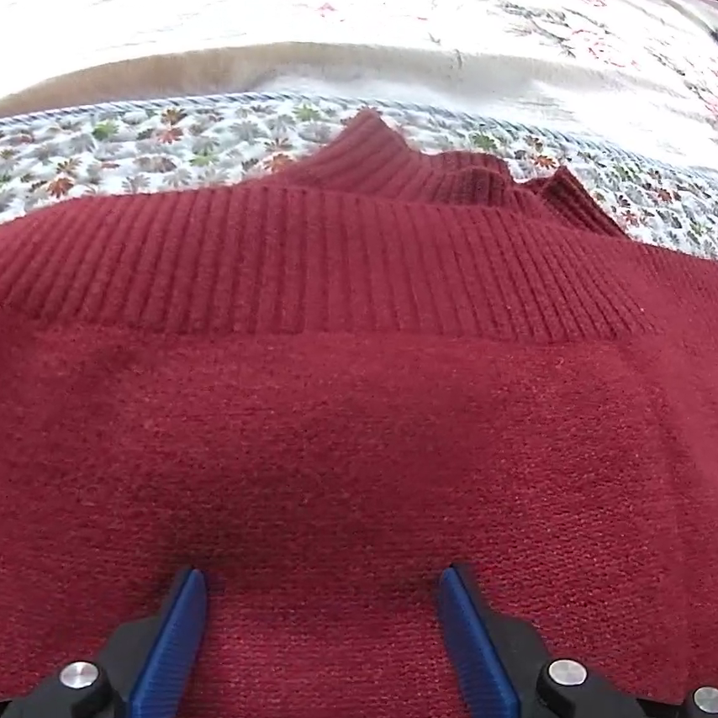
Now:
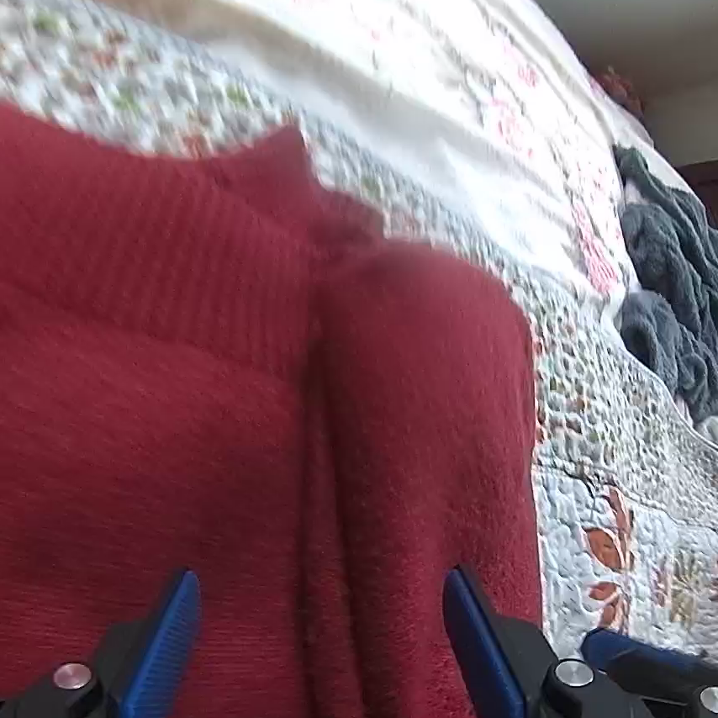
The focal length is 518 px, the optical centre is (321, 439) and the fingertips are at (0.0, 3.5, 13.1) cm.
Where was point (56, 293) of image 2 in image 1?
[170, 322]
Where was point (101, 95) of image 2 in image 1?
[177, 162]
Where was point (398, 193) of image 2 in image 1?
[516, 141]
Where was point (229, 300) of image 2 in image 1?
[358, 278]
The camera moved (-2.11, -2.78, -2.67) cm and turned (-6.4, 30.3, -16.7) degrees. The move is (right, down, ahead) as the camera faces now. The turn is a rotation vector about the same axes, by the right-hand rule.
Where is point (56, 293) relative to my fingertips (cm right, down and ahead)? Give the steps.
Match in image 1: (170, 322)
Lens distortion: too large to triangulate
Depth by eye ~ 12.5 cm
Right of the camera ~ -7.3 cm
Down from the camera ~ -4.0 cm
Offset = (right, down, depth) - fingertips = (-7.3, -4.0, 12.5) - (0.0, 3.5, 13.1) = (-7.3, -7.5, -0.6) cm
Between the fingers? no
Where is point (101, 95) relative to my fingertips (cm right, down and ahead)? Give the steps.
Match in image 1: (177, 162)
Lens distortion: too large to triangulate
Depth by eye ~ 16.2 cm
Right of the camera ~ -8.9 cm
Down from the camera ~ -14.0 cm
Offset = (right, down, depth) - fingertips = (-8.9, -14.0, 16.2) - (0.0, 3.5, 13.1) = (-8.9, -17.5, 3.1) cm
Between the fingers? no
